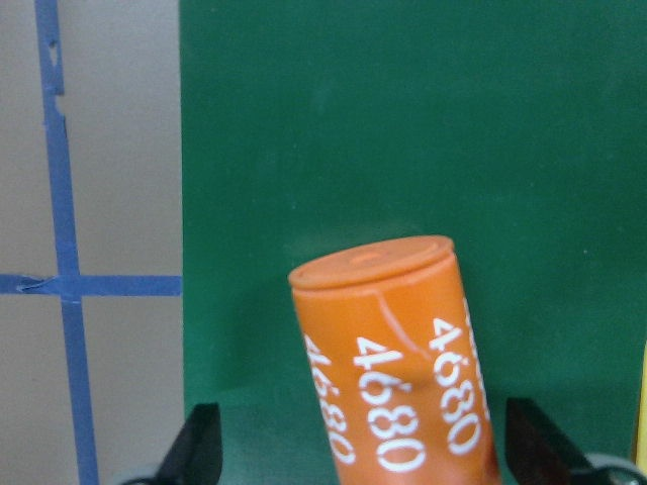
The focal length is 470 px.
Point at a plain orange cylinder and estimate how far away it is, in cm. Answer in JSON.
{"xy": [382, 312], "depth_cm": 12.1}
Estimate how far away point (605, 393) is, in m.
0.152
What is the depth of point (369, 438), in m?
0.127
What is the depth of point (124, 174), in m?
0.216
